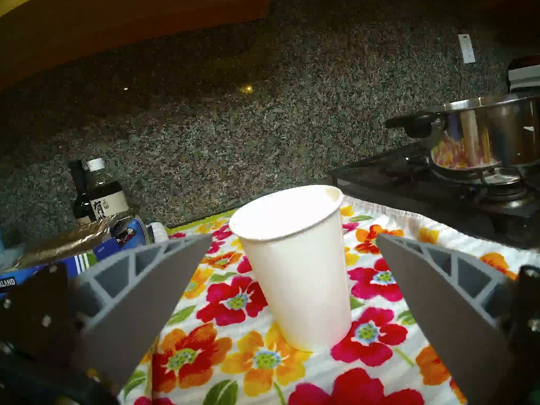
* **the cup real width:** 64 millimetres.
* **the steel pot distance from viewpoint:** 276 millimetres.
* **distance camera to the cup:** 151 millimetres.
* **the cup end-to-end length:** 125 millimetres.
